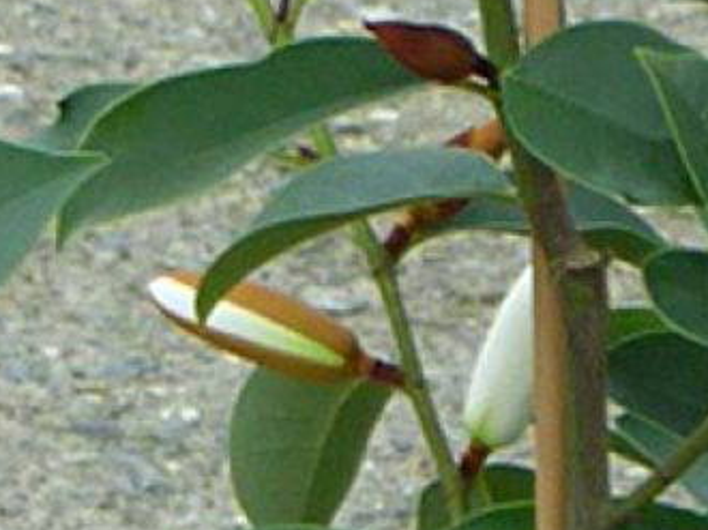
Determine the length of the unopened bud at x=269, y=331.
41 mm
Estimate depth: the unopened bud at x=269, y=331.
831 mm
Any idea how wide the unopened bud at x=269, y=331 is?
12 mm
